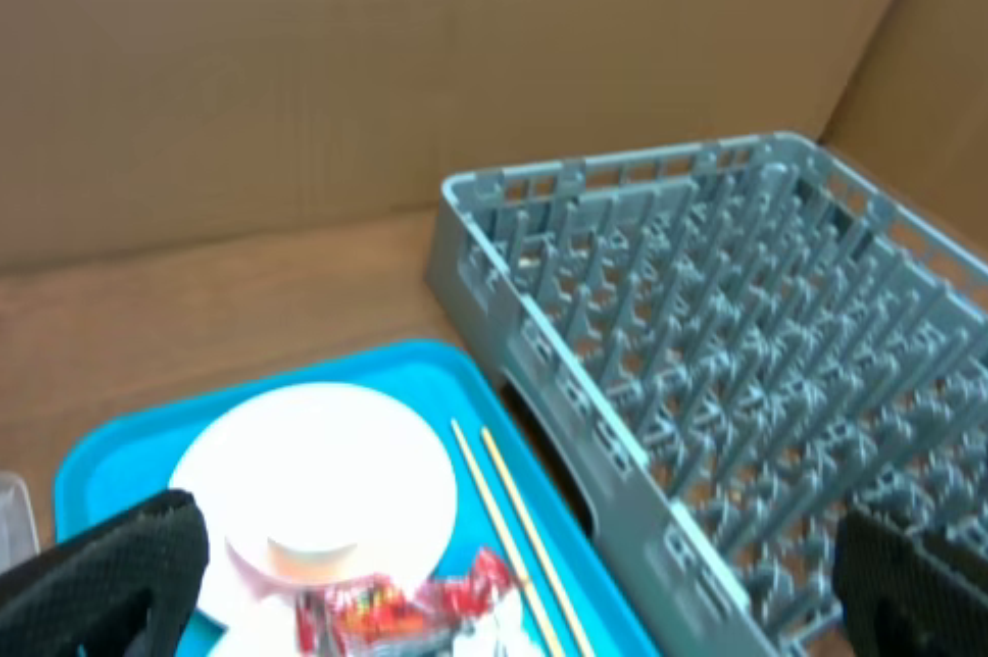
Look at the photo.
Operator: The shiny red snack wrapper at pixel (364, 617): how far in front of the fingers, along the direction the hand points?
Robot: 18.0 cm.
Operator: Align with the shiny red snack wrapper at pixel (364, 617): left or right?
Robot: Left.
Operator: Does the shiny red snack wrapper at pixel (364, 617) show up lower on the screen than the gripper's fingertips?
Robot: Yes.
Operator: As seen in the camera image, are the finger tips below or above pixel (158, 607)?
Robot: Above.
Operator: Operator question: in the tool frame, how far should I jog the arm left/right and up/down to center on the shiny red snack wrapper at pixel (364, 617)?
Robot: Left: 8.8 cm, down: 25.3 cm.
